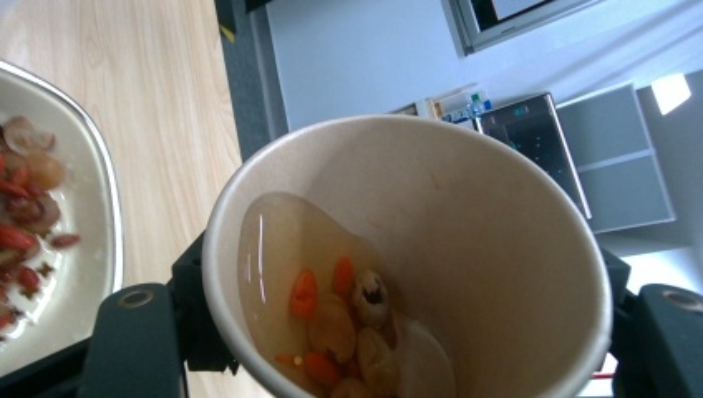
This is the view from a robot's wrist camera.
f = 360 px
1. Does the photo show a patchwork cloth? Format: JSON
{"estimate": false}
